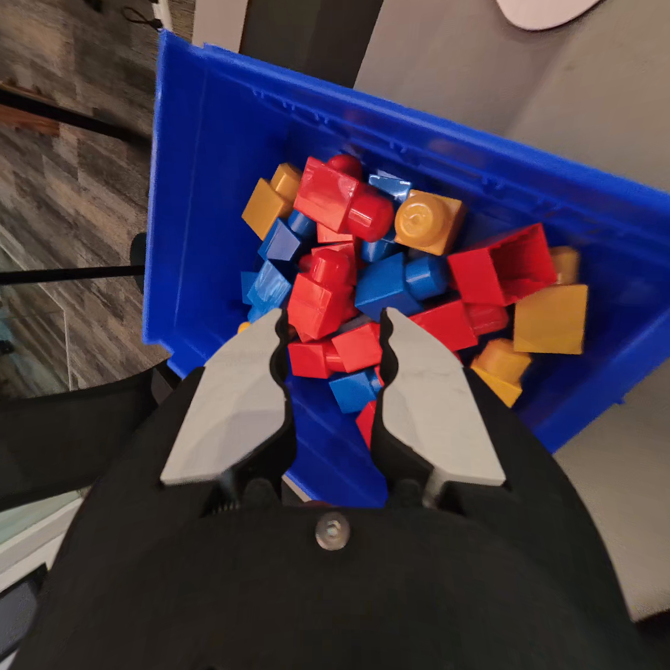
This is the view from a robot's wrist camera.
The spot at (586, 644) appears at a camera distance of 38 millimeters.
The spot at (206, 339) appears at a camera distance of 270 millimeters.
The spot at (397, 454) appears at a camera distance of 68 millimeters.
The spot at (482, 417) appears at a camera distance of 75 millimeters.
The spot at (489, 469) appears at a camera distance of 62 millimeters.
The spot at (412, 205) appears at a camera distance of 151 millimeters.
